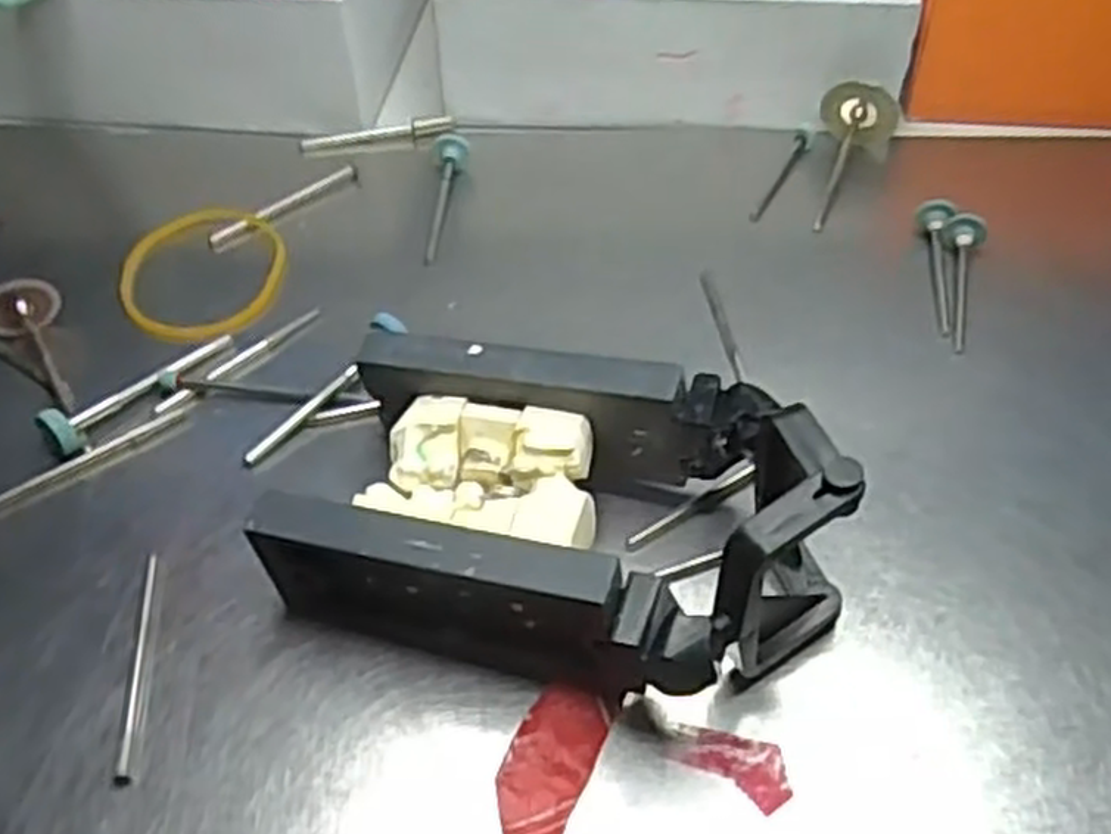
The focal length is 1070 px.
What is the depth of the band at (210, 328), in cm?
26.0
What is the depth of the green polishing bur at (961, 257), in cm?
25.9
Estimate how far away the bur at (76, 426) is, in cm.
22.8
